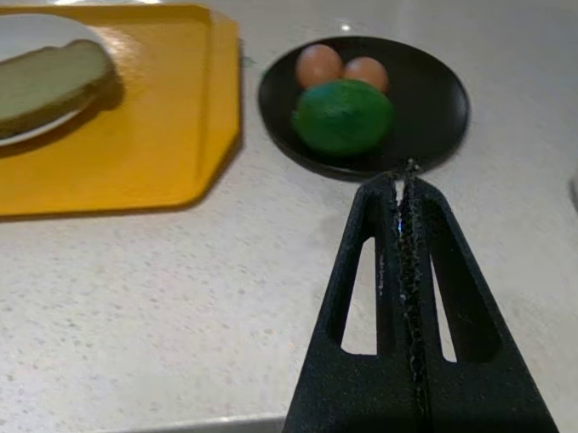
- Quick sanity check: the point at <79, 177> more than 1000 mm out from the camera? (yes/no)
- no
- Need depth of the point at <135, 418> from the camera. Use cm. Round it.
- Approximately 36 cm.
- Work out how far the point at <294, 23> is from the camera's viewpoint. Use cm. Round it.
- Estimated at 63 cm.
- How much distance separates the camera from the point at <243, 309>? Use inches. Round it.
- Somewhere near 16 in.
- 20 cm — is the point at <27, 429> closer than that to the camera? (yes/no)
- no
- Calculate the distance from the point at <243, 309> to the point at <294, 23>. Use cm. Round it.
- Just about 37 cm.
